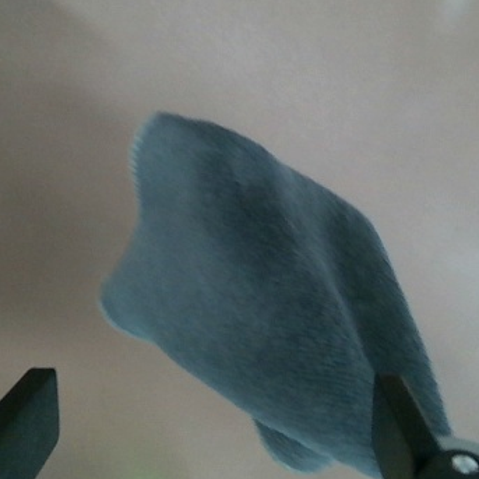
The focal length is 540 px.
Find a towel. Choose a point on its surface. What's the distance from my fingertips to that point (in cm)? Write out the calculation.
Where the fingertips would meet: pixel (216, 403), depth: about 16.4 cm
Towel: pixel (259, 277), depth: about 18.3 cm
Forward = object depth - fingertip depth = 18.3 - 16.4 = 1.9 cm
Right of the fingertips: about 1.3 cm
Down from the fingertips: about -3.6 cm
Straight-line distance = sqrt(forward^2 + right^2 + down^2) = sqrt(1.9^2 + 1.3^2 + (-3.6)^2) = 4.3 cm
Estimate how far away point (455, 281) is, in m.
0.83
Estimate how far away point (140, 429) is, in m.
0.71
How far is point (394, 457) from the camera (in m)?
0.13
